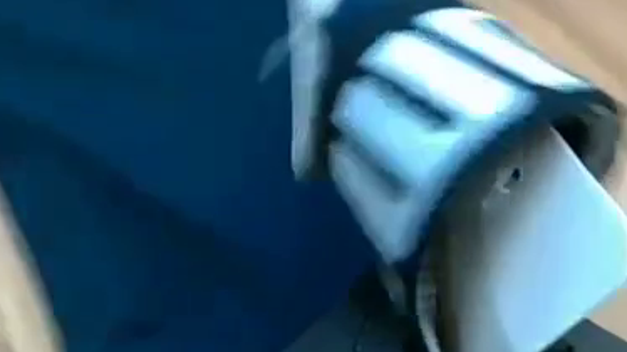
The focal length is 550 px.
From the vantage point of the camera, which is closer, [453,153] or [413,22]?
[453,153]

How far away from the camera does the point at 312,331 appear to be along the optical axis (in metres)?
0.067

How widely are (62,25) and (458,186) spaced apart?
19.8 cm

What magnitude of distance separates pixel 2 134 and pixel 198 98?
87 mm

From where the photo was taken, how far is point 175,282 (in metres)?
0.187

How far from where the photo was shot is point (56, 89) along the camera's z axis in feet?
0.721

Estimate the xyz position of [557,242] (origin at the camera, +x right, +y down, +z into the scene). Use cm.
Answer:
(3.0, 0.8, 6.5)

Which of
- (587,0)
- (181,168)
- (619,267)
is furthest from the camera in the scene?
(181,168)

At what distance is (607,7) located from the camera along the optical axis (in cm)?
15.0

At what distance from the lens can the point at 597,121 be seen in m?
0.072

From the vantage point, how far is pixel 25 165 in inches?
8.67

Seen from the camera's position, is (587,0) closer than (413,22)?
No

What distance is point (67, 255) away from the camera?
0.205m

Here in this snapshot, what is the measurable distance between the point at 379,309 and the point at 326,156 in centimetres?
3.9

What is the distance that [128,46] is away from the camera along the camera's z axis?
0.690 ft

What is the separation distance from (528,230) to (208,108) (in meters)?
0.144

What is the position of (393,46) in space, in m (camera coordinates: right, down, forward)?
(0.014, -0.023, 0.093)
